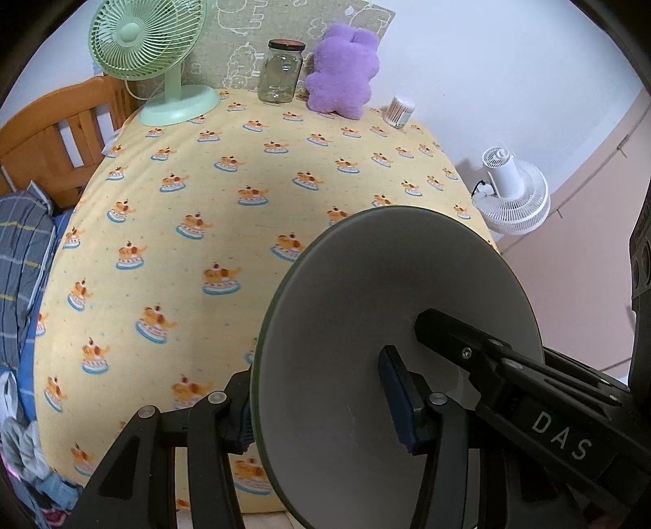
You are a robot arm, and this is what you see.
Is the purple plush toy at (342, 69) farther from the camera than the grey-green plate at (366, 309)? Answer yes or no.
yes
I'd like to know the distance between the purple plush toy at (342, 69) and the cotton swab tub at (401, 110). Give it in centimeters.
approx. 17 centimetres
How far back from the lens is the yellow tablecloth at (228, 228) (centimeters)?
approx. 26 centimetres
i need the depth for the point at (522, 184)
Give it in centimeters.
approx. 55 centimetres
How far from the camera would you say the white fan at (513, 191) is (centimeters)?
approx. 57 centimetres
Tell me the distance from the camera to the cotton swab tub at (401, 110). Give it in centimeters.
approx. 45 centimetres
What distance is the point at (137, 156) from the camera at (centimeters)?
approx. 27 centimetres
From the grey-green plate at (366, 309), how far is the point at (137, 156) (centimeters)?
approx. 41 centimetres
